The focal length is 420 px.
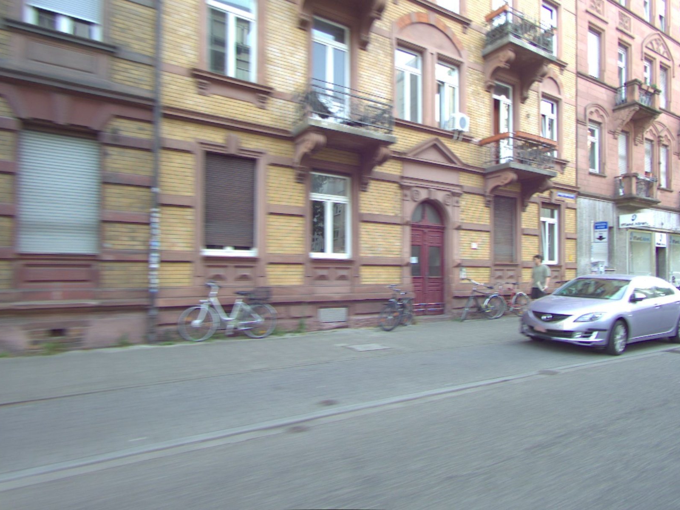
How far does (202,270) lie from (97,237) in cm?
196

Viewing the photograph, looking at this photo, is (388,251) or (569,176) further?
(569,176)

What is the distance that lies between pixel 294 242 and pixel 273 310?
5.37 feet

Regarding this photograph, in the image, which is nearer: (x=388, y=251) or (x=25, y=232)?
(x=25, y=232)

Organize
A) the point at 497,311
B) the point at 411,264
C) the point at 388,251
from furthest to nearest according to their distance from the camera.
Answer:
the point at 411,264 > the point at 497,311 > the point at 388,251

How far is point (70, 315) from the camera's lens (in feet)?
23.9

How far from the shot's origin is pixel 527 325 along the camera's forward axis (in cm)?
838

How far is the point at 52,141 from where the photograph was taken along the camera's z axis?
24.6 feet

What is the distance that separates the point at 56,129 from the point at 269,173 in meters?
4.00

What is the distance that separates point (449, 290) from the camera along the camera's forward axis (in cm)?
1219

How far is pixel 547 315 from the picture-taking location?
26.5 ft

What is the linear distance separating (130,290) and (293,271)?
3411 mm

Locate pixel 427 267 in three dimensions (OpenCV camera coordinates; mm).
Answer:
(2746, 362, 13113)

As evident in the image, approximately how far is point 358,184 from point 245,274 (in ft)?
12.1

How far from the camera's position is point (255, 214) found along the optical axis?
9248mm

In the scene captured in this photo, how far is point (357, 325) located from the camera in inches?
403

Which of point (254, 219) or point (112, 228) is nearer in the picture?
point (112, 228)

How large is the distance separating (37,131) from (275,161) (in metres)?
4.39

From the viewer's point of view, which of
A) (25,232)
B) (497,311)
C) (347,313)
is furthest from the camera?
(497,311)

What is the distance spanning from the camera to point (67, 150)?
7.61m

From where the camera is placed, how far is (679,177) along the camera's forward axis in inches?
843

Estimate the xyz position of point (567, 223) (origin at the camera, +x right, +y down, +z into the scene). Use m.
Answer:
(8.42, -1.12, 15.53)

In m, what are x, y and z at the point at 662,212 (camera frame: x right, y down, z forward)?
(15.00, -1.89, 19.55)
